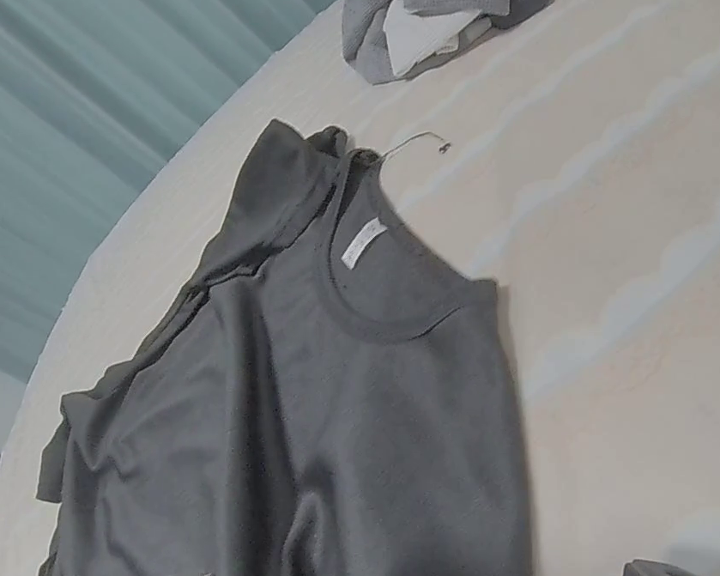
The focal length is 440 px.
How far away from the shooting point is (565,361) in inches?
5.46

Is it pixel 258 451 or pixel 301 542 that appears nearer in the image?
pixel 301 542

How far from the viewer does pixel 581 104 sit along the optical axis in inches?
8.43

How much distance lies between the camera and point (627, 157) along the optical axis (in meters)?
0.17

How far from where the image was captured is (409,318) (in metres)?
0.20

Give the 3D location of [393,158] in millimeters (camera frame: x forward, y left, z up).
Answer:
(307, -22, 90)

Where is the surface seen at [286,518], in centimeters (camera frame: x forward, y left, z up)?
(18.0, 3.5, -10.1)

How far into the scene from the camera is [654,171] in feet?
0.52

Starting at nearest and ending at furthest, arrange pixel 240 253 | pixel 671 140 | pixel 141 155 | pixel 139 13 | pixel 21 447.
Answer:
pixel 671 140 → pixel 240 253 → pixel 21 447 → pixel 139 13 → pixel 141 155

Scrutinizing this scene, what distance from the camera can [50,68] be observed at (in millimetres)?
1358

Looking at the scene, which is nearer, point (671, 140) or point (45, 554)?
point (671, 140)

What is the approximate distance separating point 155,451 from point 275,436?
5.62 inches

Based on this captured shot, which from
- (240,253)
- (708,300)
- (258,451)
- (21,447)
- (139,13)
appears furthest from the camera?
(139,13)

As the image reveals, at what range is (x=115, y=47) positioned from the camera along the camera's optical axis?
1371 mm

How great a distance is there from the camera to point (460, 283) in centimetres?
19.3

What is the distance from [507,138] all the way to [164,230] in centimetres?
62.2

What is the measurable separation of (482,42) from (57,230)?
198.0 cm

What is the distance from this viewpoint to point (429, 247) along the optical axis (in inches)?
8.77

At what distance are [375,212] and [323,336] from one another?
8.5cm

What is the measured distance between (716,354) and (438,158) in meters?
0.20

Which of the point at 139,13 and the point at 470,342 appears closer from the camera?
the point at 470,342

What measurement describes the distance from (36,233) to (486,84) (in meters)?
2.08

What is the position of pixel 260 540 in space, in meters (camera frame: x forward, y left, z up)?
(0.178, 0.047, -0.111)
